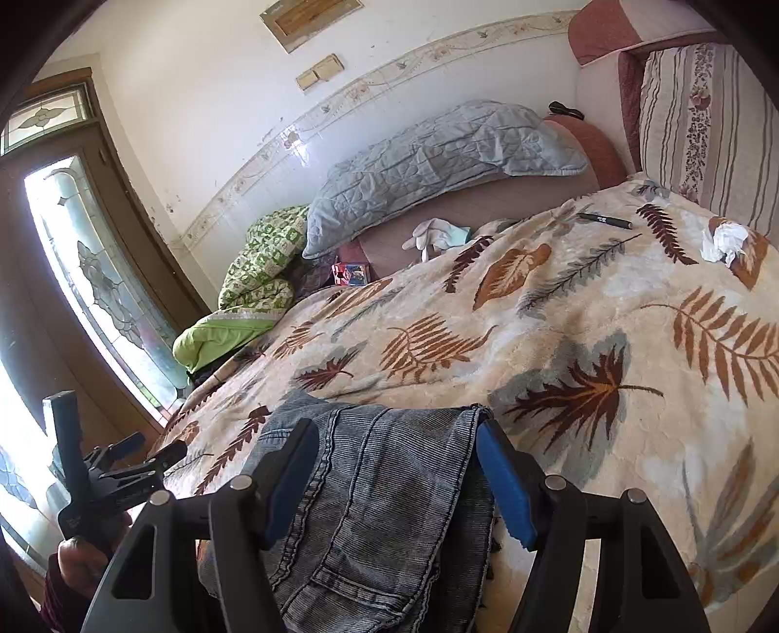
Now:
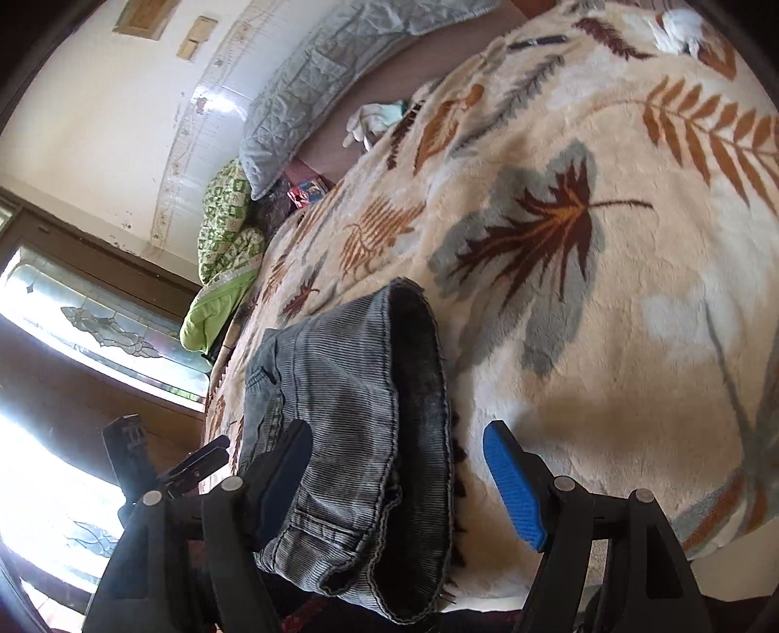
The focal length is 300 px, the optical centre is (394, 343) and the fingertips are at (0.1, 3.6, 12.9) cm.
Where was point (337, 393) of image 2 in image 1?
[404, 480]
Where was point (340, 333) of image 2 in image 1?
[426, 433]
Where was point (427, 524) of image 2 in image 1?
[459, 597]
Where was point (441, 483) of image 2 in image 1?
[478, 566]
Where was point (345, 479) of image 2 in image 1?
[391, 552]
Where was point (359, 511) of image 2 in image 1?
[404, 579]
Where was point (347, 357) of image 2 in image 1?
[429, 454]
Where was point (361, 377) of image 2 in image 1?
[436, 473]
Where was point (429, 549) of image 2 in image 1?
[457, 617]
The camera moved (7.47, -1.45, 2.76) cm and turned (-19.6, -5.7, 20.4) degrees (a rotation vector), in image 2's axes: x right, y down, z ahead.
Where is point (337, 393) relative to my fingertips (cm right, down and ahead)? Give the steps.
In image 1: (404, 480)
Lens distortion: small
Corrected for the turn = (404, 480) rotated by (19.6, 5.7, -20.4) degrees = (458, 356)
Disparity in x = 458 - 337 = 121 px
Pixels from centre = 458 - 394 = 64 px
Depth = (focal length * move right - pixels from centre * move ahead) / disparity = (300 * 7.47 - 64 * 2.76) / 121 = (2241 - 176.64) / 121 = 2064.36 / 121 = 17.1 cm
Right of the camera = (x - centre x) * depth / focal length = (337 - 394) * 17.1 / 300 = -3.2 cm
Down from the camera = (y - centre y) * depth / focal length = (393 - 343) * 17.1 / 300 = 2.9 cm
From the fingertips = (right, down, depth) - fingertips = (-3.2, 2.9, 17.1) - (0.1, 3.6, 12.9) = (-3.3, -0.7, 4.2) cm
Is that point where the fingertips would close? no
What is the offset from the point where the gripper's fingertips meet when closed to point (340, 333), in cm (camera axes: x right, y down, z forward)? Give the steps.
In image 1: (426, 433)
Lens distortion: small
Corrected for the turn = (426, 433) rotated by (19.6, 5.7, -20.4) degrees = (466, 309)
Disparity in x = 466 - 340 = 126 px
Pixels from centre = 466 - 394 = 72 px
Depth = (focal length * move right - pixels from centre * move ahead) / disparity = (300 * 7.47 - 72 * 2.76) / 126 = (2241 - 198.72) / 126 = 2042.28 / 126 = 16.2 cm
Right of the camera = (x - centre x) * depth / focal length = (340 - 394) * 16.2 / 300 = -2.9 cm
Down from the camera = (y - centre y) * depth / focal length = (333 - 343) * 16.2 / 300 = -0.5 cm
From the fingertips = (right, down, depth) - fingertips = (-2.9, -0.5, 16.2) - (0.1, 3.6, 12.9) = (-3.0, -4.1, 3.3) cm
Is that point where the fingertips would close? no
